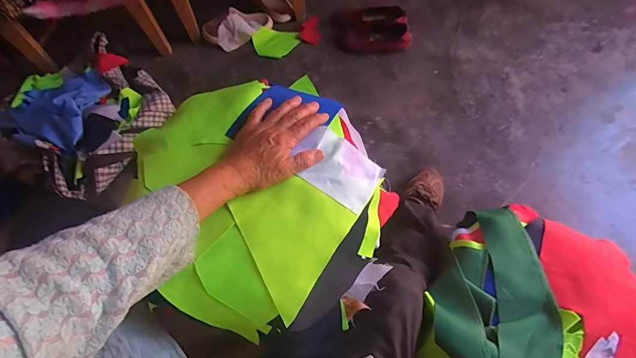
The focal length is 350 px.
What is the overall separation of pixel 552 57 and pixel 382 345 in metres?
1.054

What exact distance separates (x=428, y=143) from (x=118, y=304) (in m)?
0.842

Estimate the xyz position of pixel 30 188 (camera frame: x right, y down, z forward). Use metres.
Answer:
(-0.737, 0.025, 0.894)

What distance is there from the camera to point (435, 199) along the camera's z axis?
0.850 metres

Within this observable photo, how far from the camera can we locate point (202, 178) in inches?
15.70

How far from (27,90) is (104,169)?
35.4cm

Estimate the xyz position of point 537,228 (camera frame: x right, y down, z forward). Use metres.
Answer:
(0.340, 0.077, 0.541)

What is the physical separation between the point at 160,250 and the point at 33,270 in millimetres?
96

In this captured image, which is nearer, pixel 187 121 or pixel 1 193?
pixel 187 121

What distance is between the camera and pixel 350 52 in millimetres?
1088

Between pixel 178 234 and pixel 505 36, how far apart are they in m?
1.158

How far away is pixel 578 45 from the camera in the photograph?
106.4cm

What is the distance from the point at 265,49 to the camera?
109.3 centimetres

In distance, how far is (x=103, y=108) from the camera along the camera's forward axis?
0.938 metres

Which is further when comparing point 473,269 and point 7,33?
point 7,33

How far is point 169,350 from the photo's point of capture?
0.434 metres

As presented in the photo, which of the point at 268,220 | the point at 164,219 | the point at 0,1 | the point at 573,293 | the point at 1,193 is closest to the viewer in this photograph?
the point at 164,219

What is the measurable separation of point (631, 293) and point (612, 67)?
0.849 metres

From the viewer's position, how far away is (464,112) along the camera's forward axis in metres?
0.993

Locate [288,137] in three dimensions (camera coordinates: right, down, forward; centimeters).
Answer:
(-3.8, -5.3, 45.2)

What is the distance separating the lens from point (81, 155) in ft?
2.912

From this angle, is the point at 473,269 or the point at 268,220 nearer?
the point at 268,220

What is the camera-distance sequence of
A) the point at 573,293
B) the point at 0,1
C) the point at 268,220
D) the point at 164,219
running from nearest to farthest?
1. the point at 164,219
2. the point at 268,220
3. the point at 573,293
4. the point at 0,1
